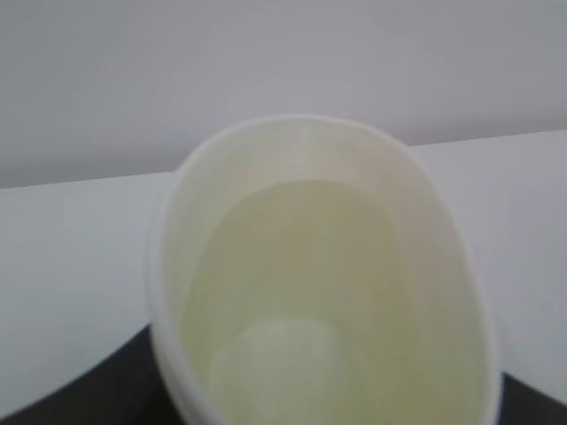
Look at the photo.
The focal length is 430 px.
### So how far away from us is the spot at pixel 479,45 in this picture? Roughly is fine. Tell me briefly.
In this image, the depth of the spot at pixel 479,45 is roughly 0.29 metres.

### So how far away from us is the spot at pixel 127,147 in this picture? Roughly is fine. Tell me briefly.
In this image, the depth of the spot at pixel 127,147 is roughly 0.30 metres.

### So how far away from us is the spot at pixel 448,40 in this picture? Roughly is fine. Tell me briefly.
In this image, the depth of the spot at pixel 448,40 is roughly 0.29 metres.

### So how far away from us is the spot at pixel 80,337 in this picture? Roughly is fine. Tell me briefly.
In this image, the depth of the spot at pixel 80,337 is roughly 0.18 metres.

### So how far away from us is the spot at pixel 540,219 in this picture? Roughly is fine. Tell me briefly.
In this image, the depth of the spot at pixel 540,219 is roughly 0.25 metres.

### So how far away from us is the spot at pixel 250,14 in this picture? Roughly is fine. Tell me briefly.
In this image, the depth of the spot at pixel 250,14 is roughly 0.26 metres.

